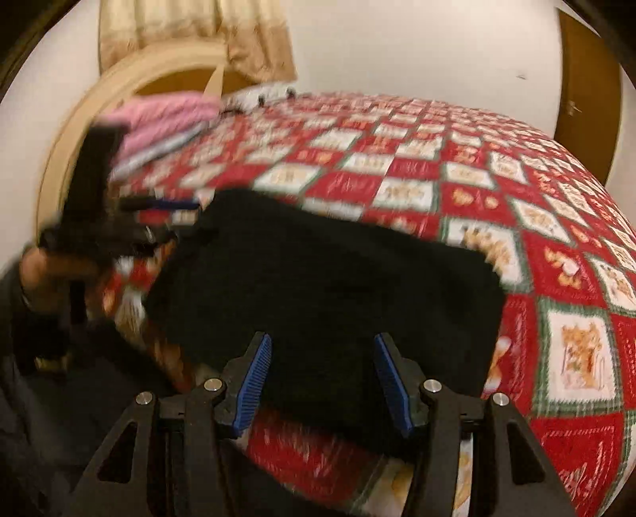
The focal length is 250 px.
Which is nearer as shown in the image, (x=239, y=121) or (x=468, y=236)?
(x=468, y=236)

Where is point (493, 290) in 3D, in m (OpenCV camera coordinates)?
(0.113, 0.011, 0.131)

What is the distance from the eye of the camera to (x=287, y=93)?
3.732 feet

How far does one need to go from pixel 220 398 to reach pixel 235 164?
1.469 ft

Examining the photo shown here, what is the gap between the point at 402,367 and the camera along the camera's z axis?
8.7 cm

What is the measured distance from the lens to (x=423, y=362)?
116mm

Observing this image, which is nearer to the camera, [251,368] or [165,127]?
[251,368]

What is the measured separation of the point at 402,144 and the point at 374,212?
0.288m

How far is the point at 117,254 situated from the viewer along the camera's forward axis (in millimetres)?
135

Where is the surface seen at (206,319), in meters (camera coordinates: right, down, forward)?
(-0.083, 0.033, 0.163)

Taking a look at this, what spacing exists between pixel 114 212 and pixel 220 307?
141 mm

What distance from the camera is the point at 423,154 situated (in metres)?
0.389

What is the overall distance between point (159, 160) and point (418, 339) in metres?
0.826

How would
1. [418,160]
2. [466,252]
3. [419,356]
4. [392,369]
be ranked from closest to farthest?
[392,369] < [419,356] < [466,252] < [418,160]

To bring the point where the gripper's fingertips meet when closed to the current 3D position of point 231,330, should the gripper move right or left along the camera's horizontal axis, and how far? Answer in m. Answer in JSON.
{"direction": "left", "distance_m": 0.059}

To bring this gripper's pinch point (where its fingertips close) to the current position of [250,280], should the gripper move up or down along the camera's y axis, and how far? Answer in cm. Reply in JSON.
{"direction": "up", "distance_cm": 3.2}

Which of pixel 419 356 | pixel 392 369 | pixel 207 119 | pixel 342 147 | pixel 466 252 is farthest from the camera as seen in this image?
pixel 207 119

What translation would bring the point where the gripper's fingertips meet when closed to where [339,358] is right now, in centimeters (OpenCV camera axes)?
(1.0, 1.1, 0.2)

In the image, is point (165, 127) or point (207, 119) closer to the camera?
point (165, 127)

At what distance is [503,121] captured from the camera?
0.782m

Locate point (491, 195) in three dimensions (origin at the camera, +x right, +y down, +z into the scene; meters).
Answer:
(0.229, -0.104, 0.255)

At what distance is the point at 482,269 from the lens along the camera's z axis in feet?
0.455

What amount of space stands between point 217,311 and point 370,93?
96.32 inches

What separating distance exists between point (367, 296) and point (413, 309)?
0.092 feet

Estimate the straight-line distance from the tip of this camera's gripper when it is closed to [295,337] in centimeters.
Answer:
1.9

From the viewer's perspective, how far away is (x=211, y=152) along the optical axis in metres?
0.512

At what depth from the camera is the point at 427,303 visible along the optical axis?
13.3 centimetres
